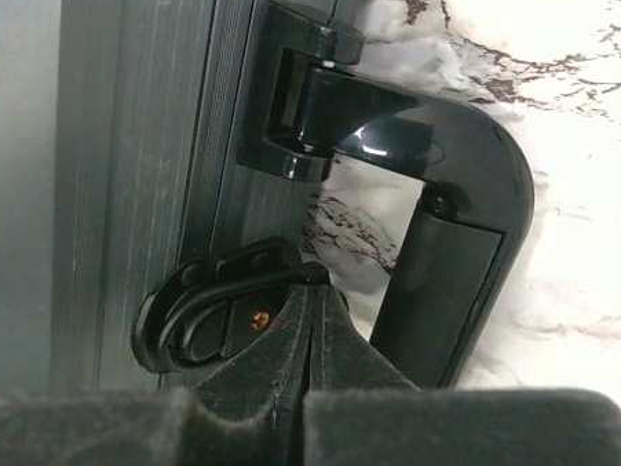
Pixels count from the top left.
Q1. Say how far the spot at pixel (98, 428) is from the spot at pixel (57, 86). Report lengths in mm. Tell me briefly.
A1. Just about 67 millimetres.

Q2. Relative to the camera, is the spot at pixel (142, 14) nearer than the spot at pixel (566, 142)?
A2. yes

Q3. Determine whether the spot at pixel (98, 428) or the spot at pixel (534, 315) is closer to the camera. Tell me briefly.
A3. Should be the spot at pixel (98, 428).

